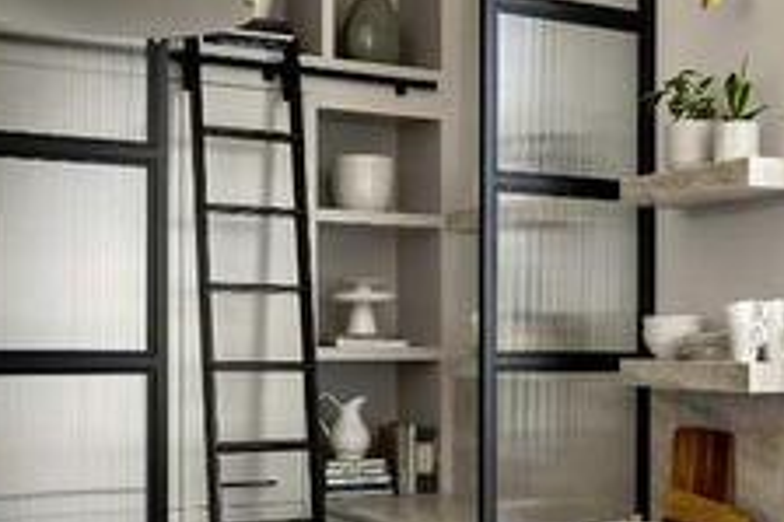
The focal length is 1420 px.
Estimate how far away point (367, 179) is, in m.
4.688
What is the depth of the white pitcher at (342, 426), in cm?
463.7
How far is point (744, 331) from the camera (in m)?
3.291
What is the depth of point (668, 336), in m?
3.594
